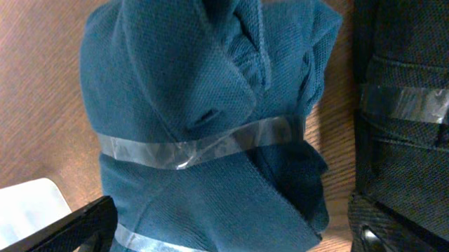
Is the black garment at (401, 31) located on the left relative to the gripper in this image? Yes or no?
No
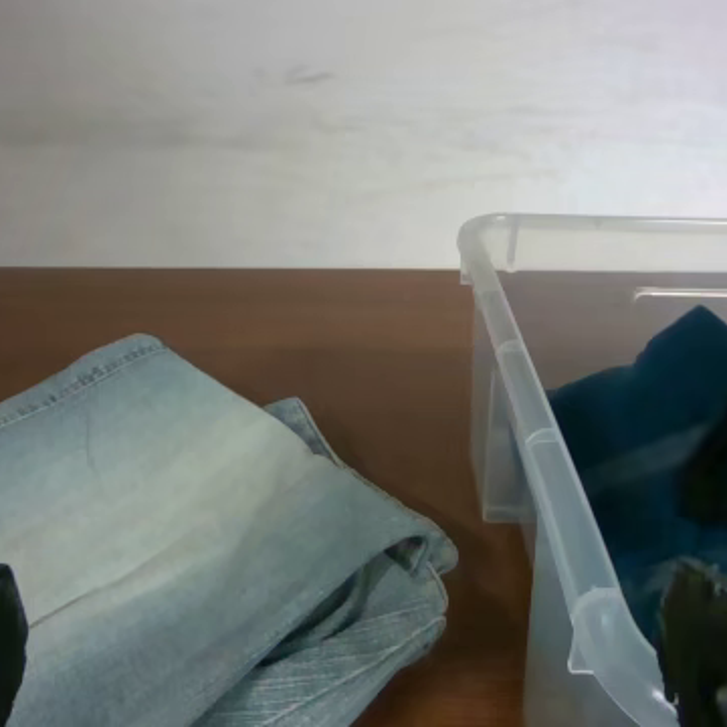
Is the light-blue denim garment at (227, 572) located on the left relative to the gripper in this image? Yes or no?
Yes
